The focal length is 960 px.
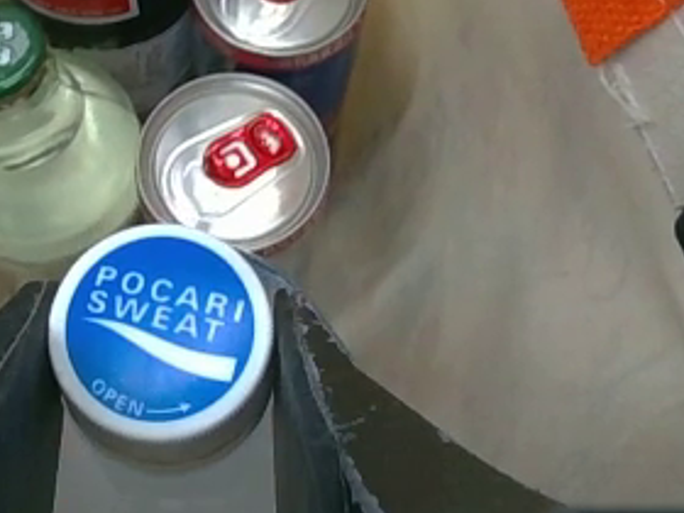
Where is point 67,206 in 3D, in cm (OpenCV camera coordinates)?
(-7.6, -1.4, 25.9)

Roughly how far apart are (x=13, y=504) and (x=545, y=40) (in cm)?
14.7

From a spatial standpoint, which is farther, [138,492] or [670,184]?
[670,184]

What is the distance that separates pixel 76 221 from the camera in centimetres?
26.4

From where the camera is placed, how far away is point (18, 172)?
0.802 feet

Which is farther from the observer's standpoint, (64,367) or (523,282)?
(523,282)

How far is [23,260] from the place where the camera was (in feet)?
0.888

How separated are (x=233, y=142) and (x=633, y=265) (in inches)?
4.28

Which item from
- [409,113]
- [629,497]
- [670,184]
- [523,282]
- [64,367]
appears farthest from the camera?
[409,113]

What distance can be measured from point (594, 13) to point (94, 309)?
10.1 cm

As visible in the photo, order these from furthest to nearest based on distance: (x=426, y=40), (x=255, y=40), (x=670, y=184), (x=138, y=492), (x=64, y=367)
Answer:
(x=426, y=40)
(x=255, y=40)
(x=670, y=184)
(x=138, y=492)
(x=64, y=367)

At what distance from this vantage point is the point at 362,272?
13.46 inches

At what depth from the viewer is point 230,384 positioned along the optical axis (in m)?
0.121

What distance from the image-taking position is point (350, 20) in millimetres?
271

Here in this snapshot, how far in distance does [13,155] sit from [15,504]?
5.96 inches

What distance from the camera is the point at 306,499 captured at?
0.318ft

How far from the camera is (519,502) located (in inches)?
3.02

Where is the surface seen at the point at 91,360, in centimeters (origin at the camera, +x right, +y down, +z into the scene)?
(-3.2, 1.3, 11.9)

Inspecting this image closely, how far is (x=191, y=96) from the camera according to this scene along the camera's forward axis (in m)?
0.255

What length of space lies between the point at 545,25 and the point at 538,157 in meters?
0.036

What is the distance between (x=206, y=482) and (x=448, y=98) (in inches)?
6.57

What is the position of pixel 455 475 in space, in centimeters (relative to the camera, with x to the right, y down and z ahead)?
(0.9, 1.8, 8.4)

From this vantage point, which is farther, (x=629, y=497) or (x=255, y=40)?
(x=255, y=40)
